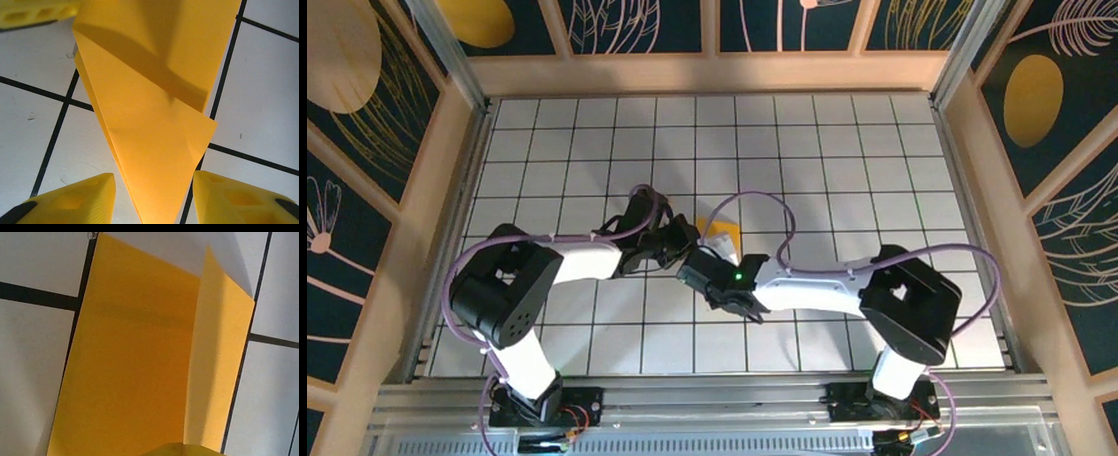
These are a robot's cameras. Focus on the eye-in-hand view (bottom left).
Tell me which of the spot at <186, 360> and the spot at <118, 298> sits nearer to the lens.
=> the spot at <118, 298>
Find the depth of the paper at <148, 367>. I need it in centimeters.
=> 12.6 cm
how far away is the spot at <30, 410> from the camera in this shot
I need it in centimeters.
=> 9.8 cm
